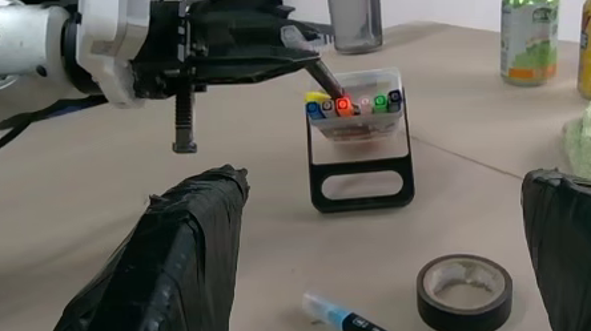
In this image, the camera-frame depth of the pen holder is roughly 0.404 metres.
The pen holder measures 0.080 metres across.
